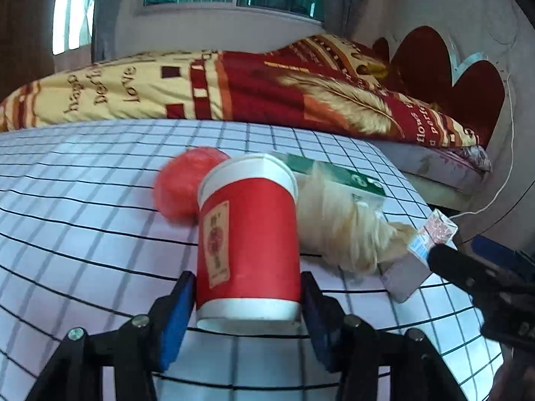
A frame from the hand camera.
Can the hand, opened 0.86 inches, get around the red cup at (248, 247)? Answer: No.
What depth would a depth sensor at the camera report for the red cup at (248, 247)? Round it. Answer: 4 inches.
